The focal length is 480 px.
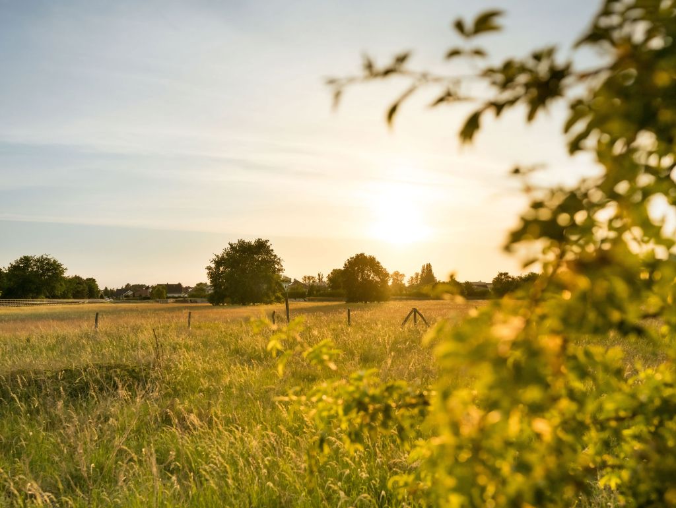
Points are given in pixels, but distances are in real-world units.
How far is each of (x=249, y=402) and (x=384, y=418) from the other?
5.68 metres

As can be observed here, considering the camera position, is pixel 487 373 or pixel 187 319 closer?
pixel 487 373

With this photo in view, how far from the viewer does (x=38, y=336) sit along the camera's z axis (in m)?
17.7

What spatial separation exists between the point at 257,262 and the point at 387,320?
168 ft

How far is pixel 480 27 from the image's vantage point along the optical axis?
1.45m

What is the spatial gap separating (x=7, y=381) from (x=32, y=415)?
1764mm

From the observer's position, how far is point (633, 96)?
52.9 inches

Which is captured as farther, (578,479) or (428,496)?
(428,496)

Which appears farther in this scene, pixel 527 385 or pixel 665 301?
pixel 665 301

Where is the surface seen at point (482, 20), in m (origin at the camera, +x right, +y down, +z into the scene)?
(0.44, -0.70, 1.44)

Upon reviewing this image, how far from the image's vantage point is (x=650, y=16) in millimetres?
1408

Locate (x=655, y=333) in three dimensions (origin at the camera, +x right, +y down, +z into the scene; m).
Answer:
(1.13, 0.28, 1.70)

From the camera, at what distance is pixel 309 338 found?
16109 millimetres

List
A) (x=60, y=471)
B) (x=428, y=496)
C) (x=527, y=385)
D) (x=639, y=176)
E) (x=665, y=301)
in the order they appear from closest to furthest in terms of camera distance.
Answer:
(x=527, y=385) < (x=639, y=176) < (x=665, y=301) < (x=428, y=496) < (x=60, y=471)

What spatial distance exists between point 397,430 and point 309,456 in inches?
149

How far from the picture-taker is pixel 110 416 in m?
7.10

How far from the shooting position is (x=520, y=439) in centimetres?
176

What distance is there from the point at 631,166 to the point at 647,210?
0.14 metres

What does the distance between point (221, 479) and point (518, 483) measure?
14.7 ft

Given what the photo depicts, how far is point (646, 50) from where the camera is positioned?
1388 mm

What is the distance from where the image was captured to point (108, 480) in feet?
17.6

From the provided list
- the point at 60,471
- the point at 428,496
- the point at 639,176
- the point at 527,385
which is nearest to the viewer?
the point at 527,385

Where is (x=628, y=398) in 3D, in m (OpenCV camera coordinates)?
(1.31, 0.65, 2.16)
